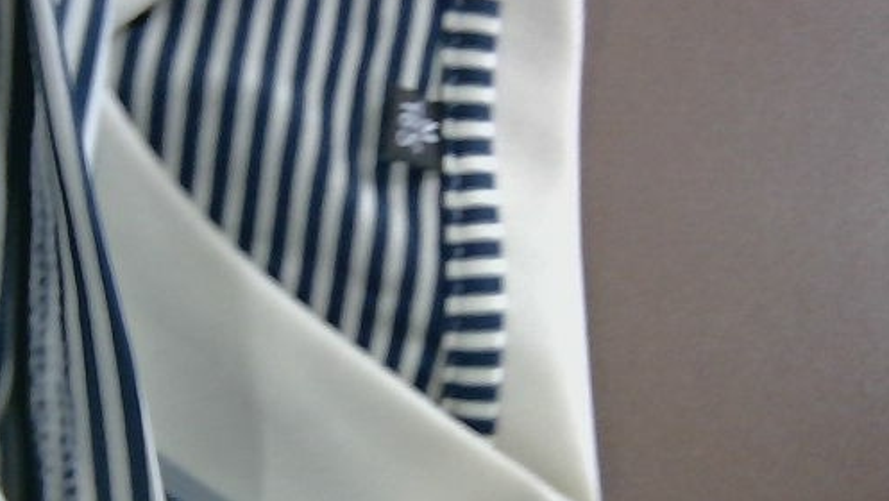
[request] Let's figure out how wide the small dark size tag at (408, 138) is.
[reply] 1.1 cm
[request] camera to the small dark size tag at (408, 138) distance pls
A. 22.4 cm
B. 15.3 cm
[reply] B. 15.3 cm
